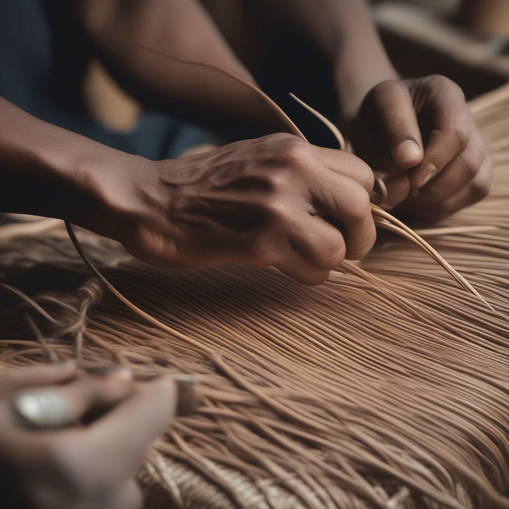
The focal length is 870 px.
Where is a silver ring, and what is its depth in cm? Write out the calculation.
Location: (42, 409)
Opposite edges: (12, 404), (71, 414)
Span in the image = √((71 - 12)² + (414 - 404)²) = 60 px
True span ≈ 2.0 cm
Depth = focal length × true span / span in the image = 870 × 2.0 / 60 = 29.0 cm
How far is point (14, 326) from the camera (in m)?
0.394
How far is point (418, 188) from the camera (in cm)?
42.4
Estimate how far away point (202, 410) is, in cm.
34.4
